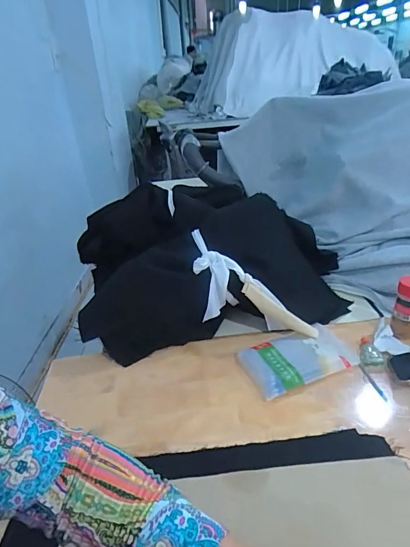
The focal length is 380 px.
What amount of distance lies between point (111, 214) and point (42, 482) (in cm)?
63.6

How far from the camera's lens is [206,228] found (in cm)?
85.5

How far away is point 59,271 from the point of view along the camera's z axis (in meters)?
2.105

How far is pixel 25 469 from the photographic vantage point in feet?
0.978

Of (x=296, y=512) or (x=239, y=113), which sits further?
(x=239, y=113)

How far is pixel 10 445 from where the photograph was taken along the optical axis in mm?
287

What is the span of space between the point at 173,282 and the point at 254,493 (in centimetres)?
36.9

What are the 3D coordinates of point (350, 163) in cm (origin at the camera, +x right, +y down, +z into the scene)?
(33.2, -25.0, 86.1)

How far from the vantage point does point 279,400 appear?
1.828 ft

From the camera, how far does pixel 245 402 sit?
0.560 meters

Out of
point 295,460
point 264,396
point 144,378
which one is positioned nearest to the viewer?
point 295,460

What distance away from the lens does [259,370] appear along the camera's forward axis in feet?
1.956

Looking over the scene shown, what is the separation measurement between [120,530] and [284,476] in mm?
213

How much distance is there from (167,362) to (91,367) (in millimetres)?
134

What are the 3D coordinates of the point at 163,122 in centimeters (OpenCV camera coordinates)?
(-28.9, -104.4, 260.6)

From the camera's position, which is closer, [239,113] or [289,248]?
[289,248]

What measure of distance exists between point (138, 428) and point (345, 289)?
0.498m

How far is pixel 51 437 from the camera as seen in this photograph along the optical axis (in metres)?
0.325

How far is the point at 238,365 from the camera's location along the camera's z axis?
623mm

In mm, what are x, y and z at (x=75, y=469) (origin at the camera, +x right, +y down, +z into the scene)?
(-115, 175, 337)

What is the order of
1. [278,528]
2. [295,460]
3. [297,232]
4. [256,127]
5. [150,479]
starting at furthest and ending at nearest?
[256,127]
[297,232]
[295,460]
[278,528]
[150,479]

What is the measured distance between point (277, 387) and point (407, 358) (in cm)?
21.3

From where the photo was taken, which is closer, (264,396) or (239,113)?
(264,396)
